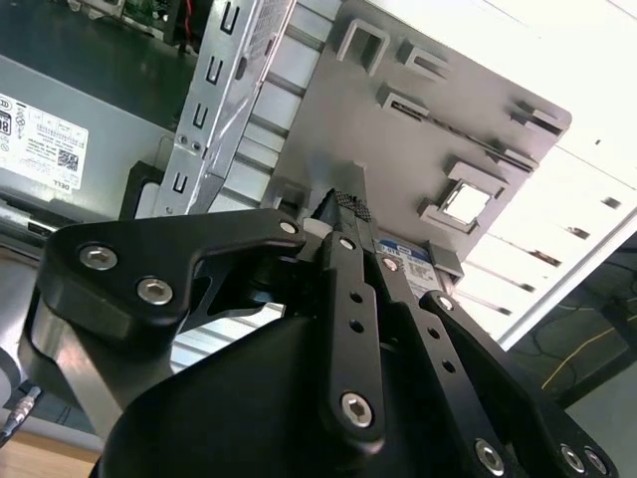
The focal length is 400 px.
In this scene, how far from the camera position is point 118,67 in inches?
9.14

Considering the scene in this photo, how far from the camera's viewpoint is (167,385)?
63mm

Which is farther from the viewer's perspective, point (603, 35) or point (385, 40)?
point (603, 35)

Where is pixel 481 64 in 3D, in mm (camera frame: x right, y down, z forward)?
(134, -141, 320)

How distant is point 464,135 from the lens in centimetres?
33.9

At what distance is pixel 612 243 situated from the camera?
40.5 centimetres

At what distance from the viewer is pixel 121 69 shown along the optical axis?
0.23 m

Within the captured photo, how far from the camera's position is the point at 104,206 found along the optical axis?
0.22 meters

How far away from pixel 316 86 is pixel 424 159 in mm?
117

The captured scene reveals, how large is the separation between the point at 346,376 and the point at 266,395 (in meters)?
0.01

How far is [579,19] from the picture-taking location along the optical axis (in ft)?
0.99

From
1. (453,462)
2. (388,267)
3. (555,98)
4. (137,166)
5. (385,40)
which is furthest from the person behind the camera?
(555,98)

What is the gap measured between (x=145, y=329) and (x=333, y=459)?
3.8 cm

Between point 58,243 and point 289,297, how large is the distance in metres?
0.06

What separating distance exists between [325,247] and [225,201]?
29.6 cm

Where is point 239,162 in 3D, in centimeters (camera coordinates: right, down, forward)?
(-7.4, -7.0, 37.6)

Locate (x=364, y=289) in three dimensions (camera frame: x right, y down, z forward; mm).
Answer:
(13, 14, 104)

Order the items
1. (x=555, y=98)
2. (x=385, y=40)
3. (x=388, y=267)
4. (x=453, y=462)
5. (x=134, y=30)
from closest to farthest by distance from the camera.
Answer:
(x=453, y=462) < (x=388, y=267) < (x=385, y=40) < (x=134, y=30) < (x=555, y=98)

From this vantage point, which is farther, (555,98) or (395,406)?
(555,98)

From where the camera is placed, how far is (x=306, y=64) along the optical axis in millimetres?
327

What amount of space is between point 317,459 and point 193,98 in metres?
0.16

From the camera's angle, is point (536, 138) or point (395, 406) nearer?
point (395, 406)

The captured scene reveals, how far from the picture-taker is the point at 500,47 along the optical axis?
313 mm
